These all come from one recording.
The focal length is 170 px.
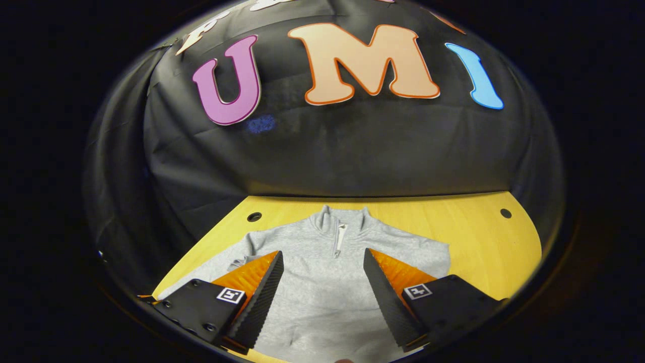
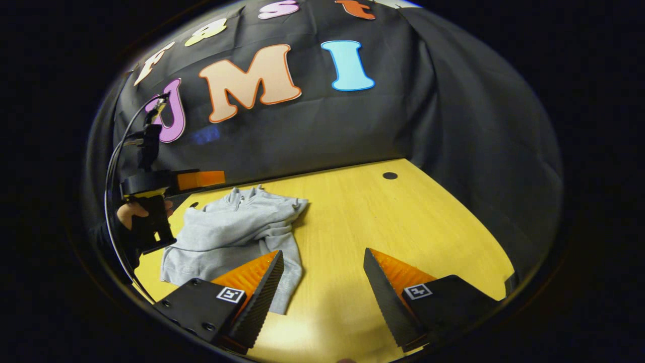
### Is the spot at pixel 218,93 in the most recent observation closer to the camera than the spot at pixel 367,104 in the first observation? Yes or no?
no

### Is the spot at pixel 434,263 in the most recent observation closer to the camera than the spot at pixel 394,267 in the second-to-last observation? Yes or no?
no

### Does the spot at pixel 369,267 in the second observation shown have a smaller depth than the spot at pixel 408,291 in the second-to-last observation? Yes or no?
no

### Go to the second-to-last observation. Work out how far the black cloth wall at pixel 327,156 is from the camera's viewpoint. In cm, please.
44.5

